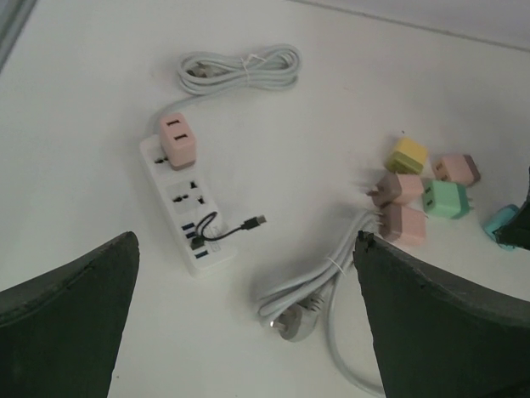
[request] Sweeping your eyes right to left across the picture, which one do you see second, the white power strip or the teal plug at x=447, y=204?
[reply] the white power strip
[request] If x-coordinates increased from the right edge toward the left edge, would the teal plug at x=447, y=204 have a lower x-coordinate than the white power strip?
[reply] yes
